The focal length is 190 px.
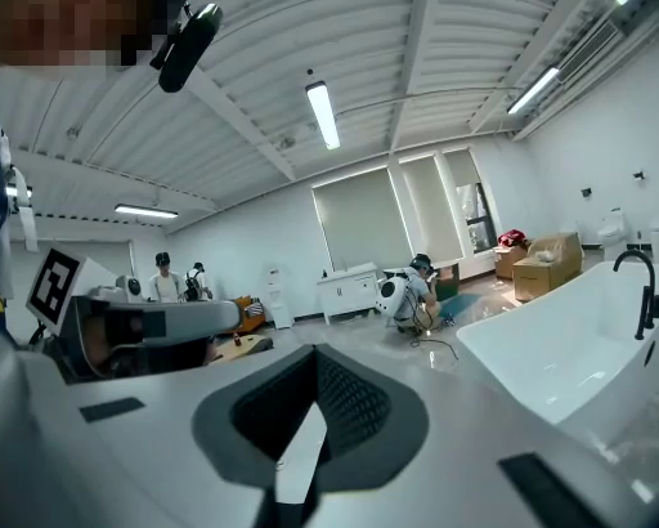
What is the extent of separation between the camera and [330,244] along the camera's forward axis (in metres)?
3.779

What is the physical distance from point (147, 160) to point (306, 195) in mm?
2802

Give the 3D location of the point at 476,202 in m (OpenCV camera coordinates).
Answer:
(3.191, -1.260, 3.520)

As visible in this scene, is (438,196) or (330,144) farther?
(438,196)

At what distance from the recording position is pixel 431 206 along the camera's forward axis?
138.64 inches

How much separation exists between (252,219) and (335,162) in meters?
2.072

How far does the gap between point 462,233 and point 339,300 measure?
109.40 inches

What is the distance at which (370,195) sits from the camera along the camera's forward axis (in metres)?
3.635

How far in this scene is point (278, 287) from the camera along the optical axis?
376.4 cm

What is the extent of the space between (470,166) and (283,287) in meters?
4.685

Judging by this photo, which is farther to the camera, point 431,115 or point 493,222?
point 493,222

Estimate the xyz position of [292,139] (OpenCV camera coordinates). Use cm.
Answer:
(-43.5, -151.9, 206.6)

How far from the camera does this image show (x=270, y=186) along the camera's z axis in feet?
11.752

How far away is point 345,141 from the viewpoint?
295.0 centimetres

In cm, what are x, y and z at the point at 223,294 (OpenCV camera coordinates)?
(-242.3, 72.3, 405.5)

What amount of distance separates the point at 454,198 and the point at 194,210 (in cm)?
574.7

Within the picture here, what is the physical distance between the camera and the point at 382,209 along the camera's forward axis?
3.634m

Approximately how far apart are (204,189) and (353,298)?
3.422 meters

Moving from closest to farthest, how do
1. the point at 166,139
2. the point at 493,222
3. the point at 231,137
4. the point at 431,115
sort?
the point at 166,139, the point at 231,137, the point at 431,115, the point at 493,222

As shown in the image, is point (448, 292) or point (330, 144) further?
point (448, 292)

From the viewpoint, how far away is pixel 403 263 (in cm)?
365.8

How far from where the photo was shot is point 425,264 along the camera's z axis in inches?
84.77

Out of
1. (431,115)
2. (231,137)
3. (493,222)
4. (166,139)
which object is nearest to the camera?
(166,139)
